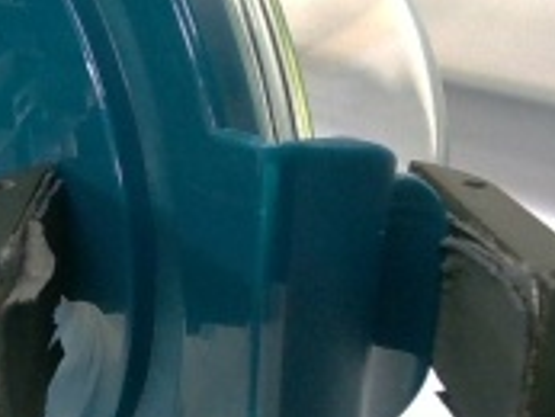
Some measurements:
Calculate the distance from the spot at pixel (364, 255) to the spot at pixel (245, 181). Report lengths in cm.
1.6 cm
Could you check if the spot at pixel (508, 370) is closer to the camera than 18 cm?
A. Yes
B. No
A
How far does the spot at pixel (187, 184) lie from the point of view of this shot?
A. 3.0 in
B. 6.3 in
A
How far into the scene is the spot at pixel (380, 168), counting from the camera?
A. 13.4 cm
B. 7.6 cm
B
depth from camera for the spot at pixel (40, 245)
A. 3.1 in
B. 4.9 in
A
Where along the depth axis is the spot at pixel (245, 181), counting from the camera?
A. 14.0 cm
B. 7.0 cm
B
